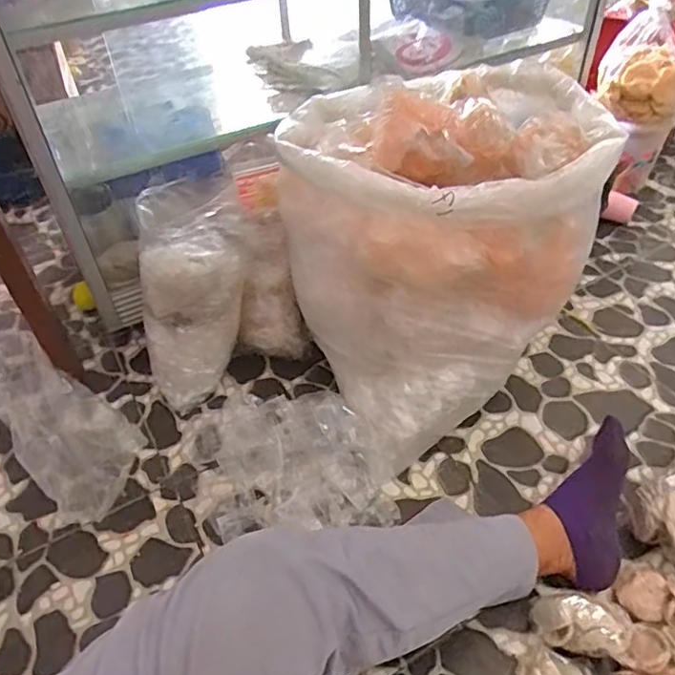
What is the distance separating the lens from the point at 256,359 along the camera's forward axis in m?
1.093

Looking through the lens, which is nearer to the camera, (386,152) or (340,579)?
(340,579)

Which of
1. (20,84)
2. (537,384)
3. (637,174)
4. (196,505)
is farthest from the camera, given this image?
(637,174)

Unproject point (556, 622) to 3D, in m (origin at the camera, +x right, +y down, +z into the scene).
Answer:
(0.264, 0.343, 0.712)

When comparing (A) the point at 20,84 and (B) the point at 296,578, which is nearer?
(B) the point at 296,578

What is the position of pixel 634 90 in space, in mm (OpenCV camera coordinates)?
(648, -541, 1253)

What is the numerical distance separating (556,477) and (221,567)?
56.3 centimetres

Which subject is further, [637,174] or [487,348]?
[637,174]

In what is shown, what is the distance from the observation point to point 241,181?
3.383ft

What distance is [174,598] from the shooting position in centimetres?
53.3

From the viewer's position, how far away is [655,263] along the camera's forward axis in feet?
4.049

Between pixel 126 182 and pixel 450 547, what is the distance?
0.751m

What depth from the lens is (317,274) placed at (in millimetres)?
853

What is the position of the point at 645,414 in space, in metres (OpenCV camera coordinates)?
(0.517, 0.129, 0.980)

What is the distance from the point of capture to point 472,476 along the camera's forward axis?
0.913 m

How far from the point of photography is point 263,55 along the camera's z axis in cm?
118.4

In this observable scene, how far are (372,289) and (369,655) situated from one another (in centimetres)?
45.3

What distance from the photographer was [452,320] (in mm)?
830

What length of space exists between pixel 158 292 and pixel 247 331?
18.5 centimetres

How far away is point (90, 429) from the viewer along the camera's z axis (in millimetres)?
960

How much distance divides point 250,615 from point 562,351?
790 millimetres

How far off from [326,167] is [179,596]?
1.770 feet

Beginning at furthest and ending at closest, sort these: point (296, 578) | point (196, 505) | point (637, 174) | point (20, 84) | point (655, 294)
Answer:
point (637, 174)
point (655, 294)
point (196, 505)
point (20, 84)
point (296, 578)
